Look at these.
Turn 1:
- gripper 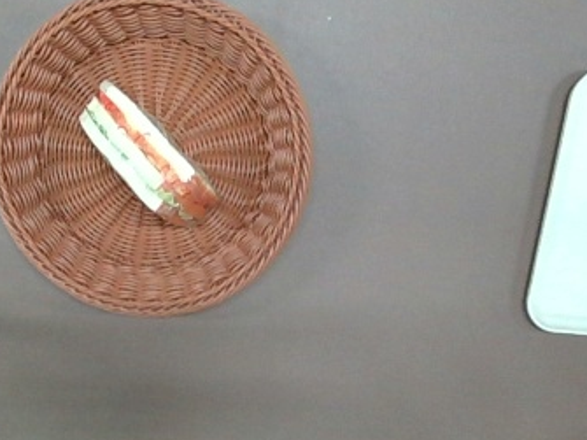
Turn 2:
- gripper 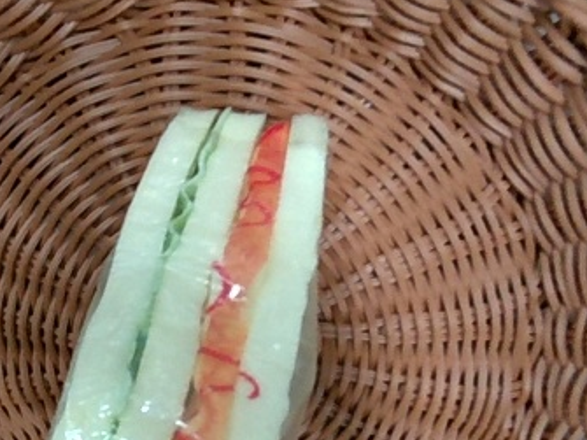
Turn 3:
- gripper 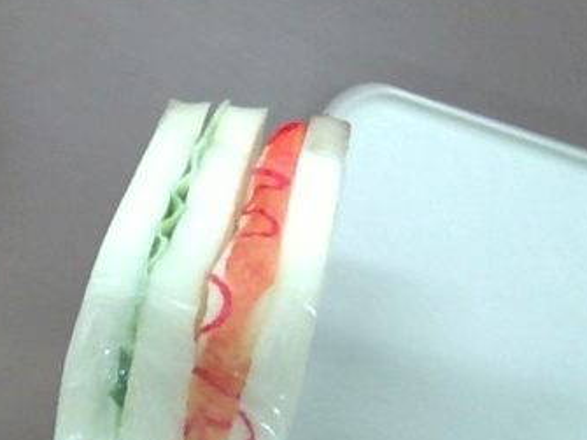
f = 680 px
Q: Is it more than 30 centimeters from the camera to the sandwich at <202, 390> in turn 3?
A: no
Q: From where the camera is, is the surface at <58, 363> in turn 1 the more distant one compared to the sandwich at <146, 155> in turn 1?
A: yes
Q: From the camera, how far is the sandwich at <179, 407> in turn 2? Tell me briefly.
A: 14.0 centimeters, roughly.
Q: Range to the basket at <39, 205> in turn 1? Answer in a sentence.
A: It's about 63.3 centimeters away.
